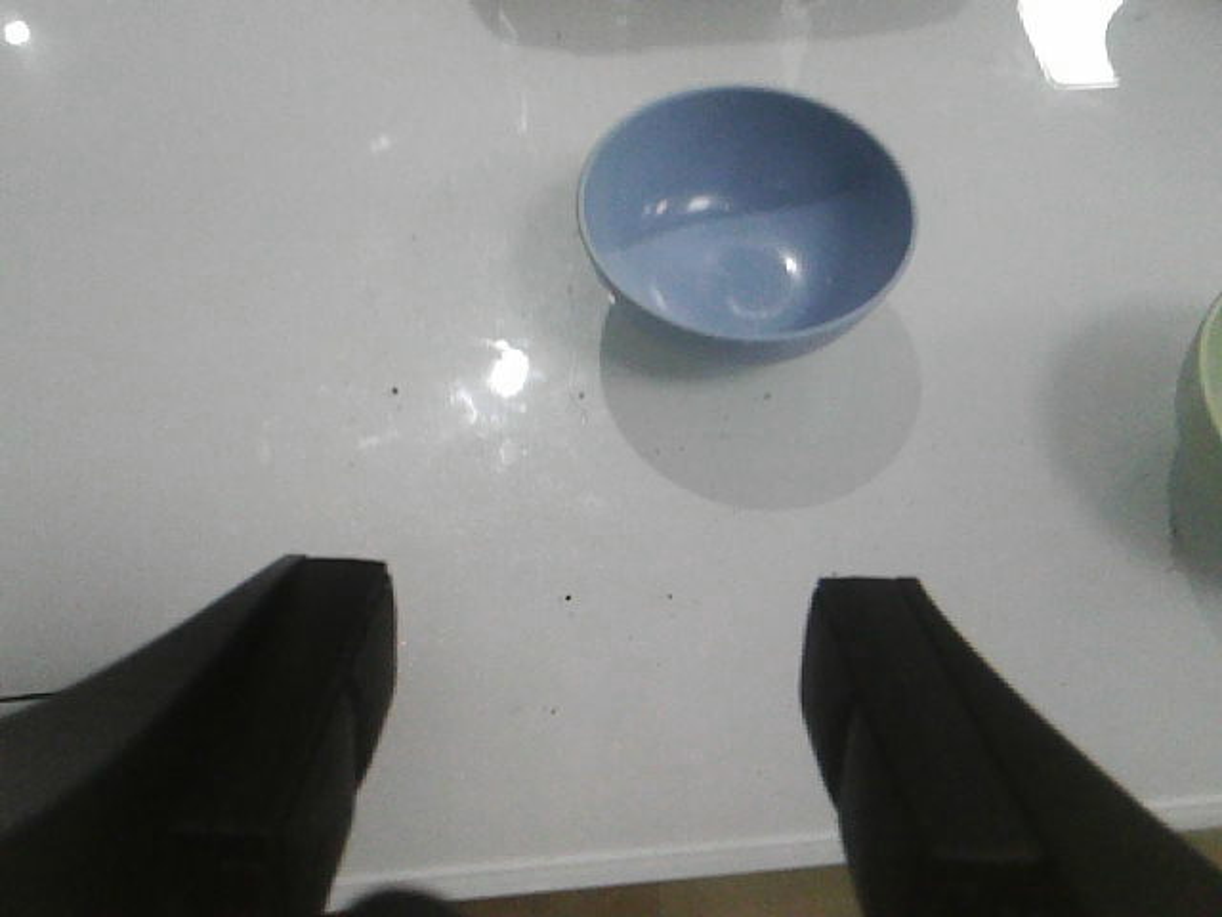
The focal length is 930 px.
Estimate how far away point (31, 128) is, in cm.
47.0
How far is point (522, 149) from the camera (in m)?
0.46
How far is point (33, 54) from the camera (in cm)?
49.8
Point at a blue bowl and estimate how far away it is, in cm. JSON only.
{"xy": [745, 214], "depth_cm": 43.2}
